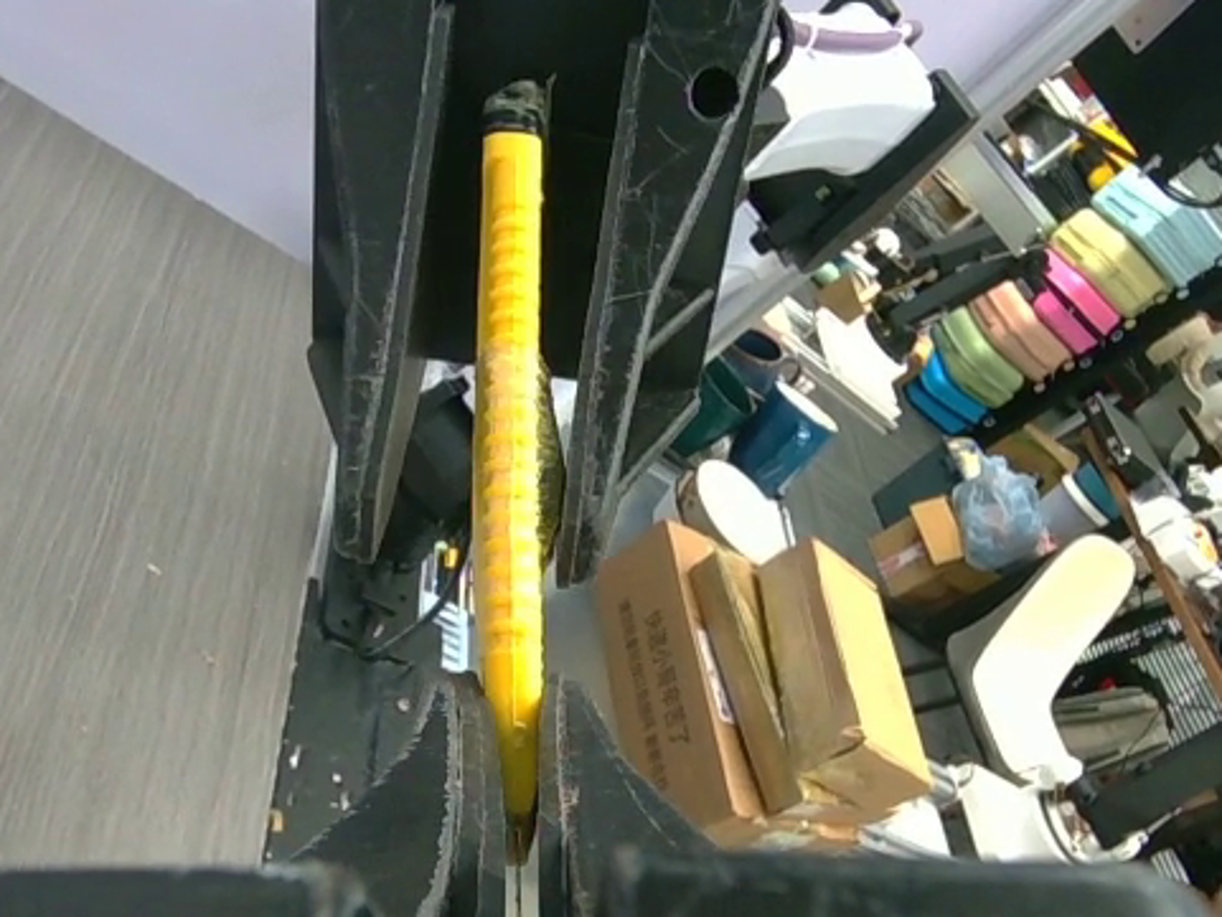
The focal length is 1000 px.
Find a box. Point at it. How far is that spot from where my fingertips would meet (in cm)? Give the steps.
Where the fingertips would meet: at (515, 684), depth: about 14.9 cm
Box: at (844, 697), depth: about 66.3 cm
Forward = object depth - fingertip depth = 66.3 - 14.9 = 51.4 cm
Right of the fingertips: about 20.7 cm
Down from the fingertips: about 7.2 cm
Distance = sqrt(forward^2 + right^2 + down^2) = sqrt(51.4^2 + 20.7^2 + 7.2^2) = 55.9 cm
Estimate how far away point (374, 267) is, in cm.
15.0
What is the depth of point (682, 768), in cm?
71.2
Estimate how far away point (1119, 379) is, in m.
4.267
